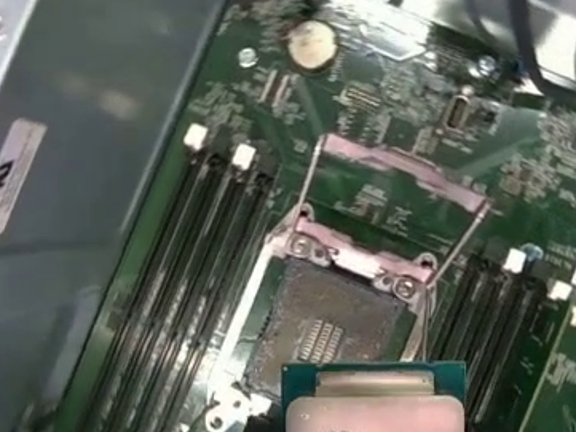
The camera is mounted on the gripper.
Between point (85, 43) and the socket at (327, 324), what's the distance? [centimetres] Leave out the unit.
15
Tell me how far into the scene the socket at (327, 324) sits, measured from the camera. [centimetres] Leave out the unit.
26
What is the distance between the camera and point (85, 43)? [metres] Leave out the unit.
0.17
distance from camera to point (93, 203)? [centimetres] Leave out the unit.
23
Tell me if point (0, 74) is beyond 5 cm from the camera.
Yes
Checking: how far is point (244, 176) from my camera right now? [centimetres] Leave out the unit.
27
